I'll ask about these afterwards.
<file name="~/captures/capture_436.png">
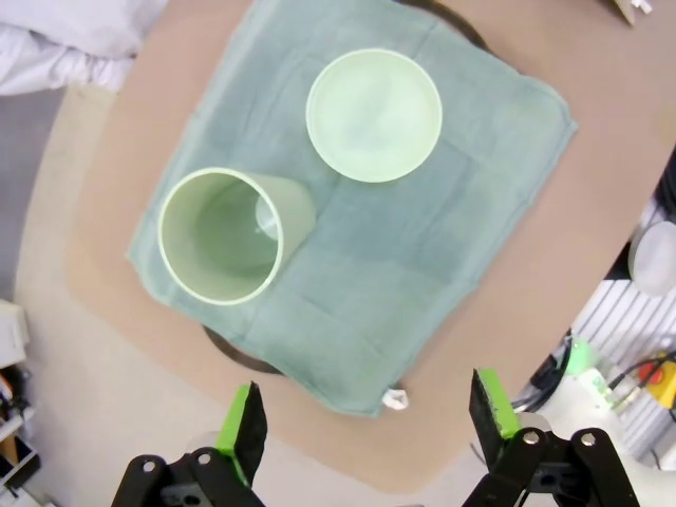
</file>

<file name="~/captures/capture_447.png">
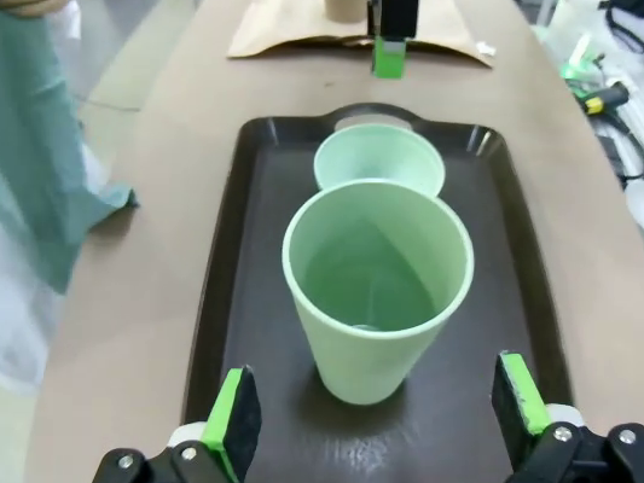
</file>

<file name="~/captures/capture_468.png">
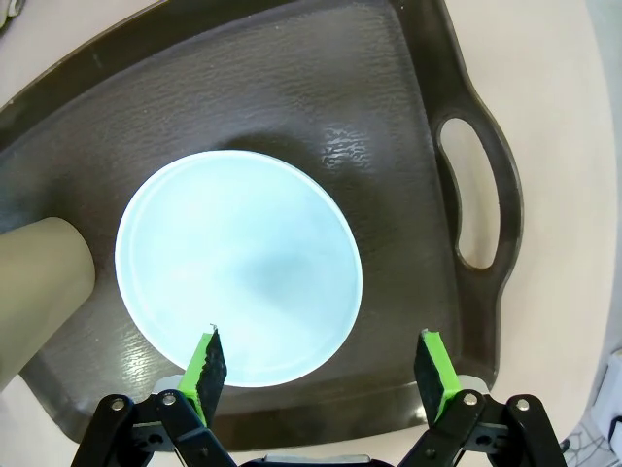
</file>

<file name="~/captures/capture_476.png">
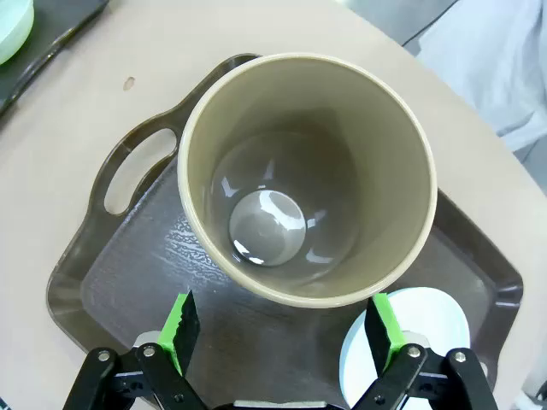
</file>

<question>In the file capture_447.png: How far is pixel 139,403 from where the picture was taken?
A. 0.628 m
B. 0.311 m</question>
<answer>B</answer>
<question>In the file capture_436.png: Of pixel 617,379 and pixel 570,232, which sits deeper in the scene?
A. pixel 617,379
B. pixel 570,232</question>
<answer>A</answer>
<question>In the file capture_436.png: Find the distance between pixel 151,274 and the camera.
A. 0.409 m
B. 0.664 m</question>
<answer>A</answer>
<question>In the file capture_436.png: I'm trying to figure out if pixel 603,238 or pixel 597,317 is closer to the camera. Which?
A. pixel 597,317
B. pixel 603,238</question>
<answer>B</answer>
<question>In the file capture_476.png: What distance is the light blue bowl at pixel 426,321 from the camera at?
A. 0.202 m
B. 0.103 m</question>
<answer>A</answer>
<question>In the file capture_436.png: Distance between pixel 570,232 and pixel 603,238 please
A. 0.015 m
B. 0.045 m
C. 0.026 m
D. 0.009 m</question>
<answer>B</answer>
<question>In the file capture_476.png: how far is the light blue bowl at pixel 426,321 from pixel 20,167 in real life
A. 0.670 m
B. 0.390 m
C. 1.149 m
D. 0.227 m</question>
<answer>B</answer>
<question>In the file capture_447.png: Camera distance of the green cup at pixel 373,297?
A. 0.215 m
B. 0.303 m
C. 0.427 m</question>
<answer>B</answer>
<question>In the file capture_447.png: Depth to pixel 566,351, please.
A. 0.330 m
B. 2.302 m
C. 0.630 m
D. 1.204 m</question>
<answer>A</answer>
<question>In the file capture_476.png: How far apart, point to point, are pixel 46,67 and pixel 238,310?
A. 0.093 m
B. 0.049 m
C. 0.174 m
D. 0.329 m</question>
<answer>D</answer>
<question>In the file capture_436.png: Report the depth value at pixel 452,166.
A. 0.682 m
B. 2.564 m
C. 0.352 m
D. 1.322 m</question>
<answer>C</answer>
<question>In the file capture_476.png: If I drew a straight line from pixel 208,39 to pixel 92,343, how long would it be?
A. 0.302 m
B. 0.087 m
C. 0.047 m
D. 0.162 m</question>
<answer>A</answer>
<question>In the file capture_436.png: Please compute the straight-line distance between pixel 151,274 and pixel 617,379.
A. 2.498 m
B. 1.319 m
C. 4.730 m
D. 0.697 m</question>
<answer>D</answer>
